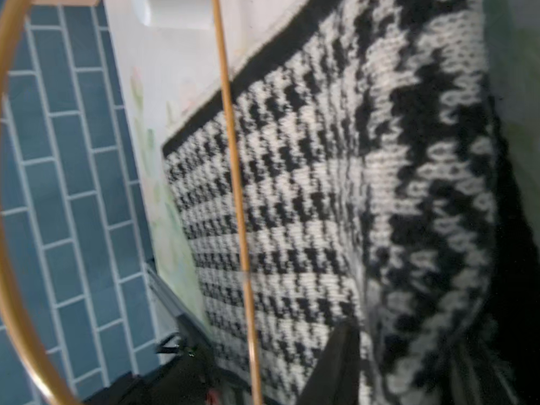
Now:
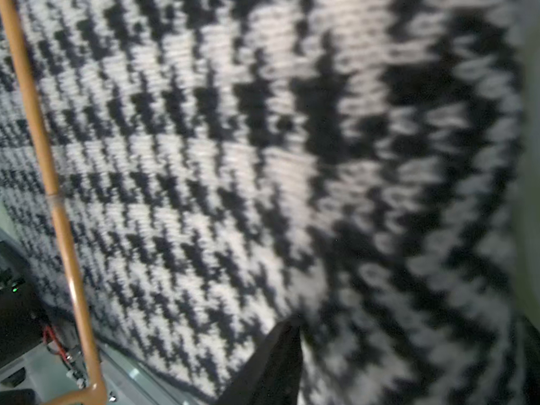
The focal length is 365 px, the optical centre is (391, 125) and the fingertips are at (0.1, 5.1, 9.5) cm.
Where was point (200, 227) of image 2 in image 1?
[355, 292]
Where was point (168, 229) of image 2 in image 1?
[329, 291]
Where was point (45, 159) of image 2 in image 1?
[243, 242]
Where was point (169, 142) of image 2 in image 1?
[331, 226]
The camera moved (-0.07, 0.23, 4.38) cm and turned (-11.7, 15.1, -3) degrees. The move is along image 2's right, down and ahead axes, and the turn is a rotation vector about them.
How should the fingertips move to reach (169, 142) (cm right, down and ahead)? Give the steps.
Same point in image 1: (331, 226)
Lens distortion: small
Without the rotation = (331, 226) rotated by (11.7, -15.1, 3) degrees = (225, 148)
Disparity in x = 225 - 169 = 56 px
Pixels from centre = 225 - 391 = -166 px
Depth = (focal length * move right - pixels from centre * move ahead) / disparity = (365 * (-0.07) - (-166) * 4.38) / 56 = (-25.55 - (-727.08)) / 56 = 701.53 / 56 = 12.5 cm
Right of the camera = (x - centre x) * depth / focal length = (169 - 391) * 12.5 / 365 = -7.6 cm
Down from the camera = (y - centre y) * depth / focal length = (142 - 125) * 12.5 / 365 = 0.6 cm
From the fingertips = (right, down, depth) - fingertips = (-7.6, 0.6, 12.5) - (0.1, 5.1, 9.5) = (-7.7, -4.5, 3.0) cm
Would closing now pinch that exact spot? no
